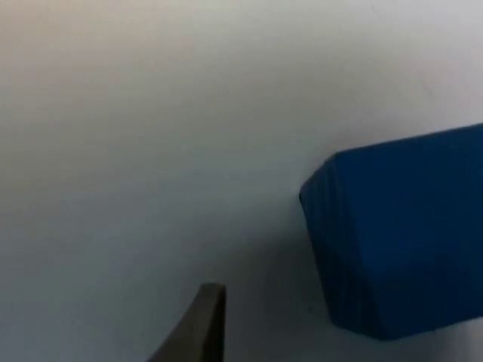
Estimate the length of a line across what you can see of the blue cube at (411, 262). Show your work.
Real size ≈ 4.8 cm
Opposite edges: (387, 142), (425, 331)
Size in the image = √((425 - 387)² + (331 - 142)²) = 193 px
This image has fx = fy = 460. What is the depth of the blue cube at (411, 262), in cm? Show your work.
Distance from the camera = focal length · real size / size in the image = 460 · 4.8 / 193 = 11.4 cm
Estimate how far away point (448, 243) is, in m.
0.117
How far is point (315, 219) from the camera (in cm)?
15.5
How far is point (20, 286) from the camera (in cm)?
15.7
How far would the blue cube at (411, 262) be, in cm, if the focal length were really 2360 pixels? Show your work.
Distance from the camera = focal length · real size / size in the image = 2360 · 4.8 / 193 = 58.7 cm
